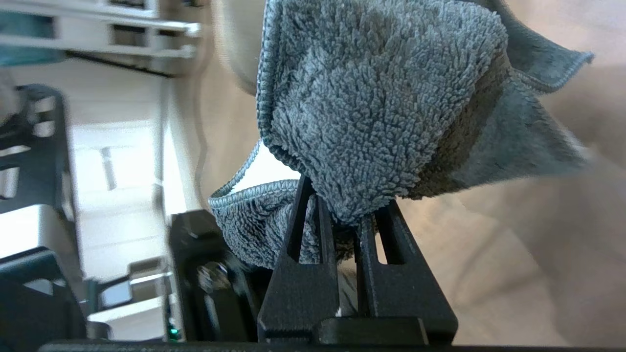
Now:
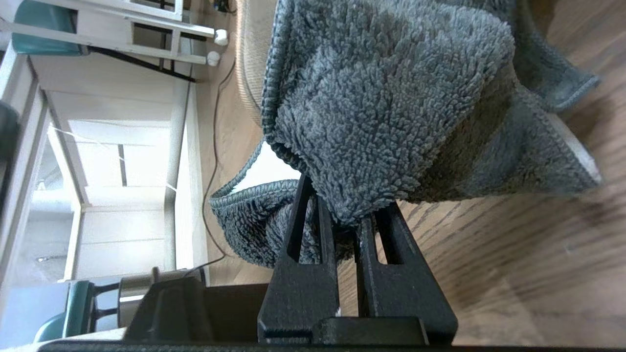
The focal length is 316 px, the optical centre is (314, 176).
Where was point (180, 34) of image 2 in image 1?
[155, 31]
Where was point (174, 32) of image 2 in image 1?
[150, 29]
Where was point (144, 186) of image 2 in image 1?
[132, 186]
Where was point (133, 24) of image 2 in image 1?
[112, 26]
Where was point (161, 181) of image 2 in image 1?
[149, 181]
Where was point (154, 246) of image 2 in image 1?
[148, 245]
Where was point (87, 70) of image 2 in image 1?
[64, 77]
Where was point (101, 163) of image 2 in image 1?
[88, 167]
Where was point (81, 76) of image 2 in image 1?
[59, 84]
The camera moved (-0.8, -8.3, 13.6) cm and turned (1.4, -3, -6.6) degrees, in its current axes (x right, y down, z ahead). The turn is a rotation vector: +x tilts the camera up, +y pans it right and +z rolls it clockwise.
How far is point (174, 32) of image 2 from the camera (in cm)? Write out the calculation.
Same point in image 1: (150, 29)
Lens distortion: small
Without the rotation = (150, 29) rotated by (-1.4, 3, 6.6) degrees = (189, 25)
Parallax in x = 189 - 174 = 15 px
Pixels from centre = 189 - 314 = -125 px
Depth = (focal length · move right - pixels from centre · move ahead) / parallax = (316 · (-0.8) - (-125) · 13.6) / 15 = (-252.8 - (-1700)) / 15 = 1447.2 / 15 = 96.5 cm
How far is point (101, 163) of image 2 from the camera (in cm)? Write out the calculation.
Same point in image 1: (88, 167)
Lens distortion: small
Without the rotation = (88, 167) rotated by (-1.4, 3, 6.6) degrees = (114, 151)
Parallax in x = 114 - 101 = 13 px
Pixels from centre = 114 - 314 = -200 px
Depth = (focal length · move right - pixels from centre · move ahead) / parallax = (316 · (-0.8) - (-200) · 13.6) / 13 = (-252.8 - (-2720)) / 13 = 2467.2 / 13 = 189.8 cm
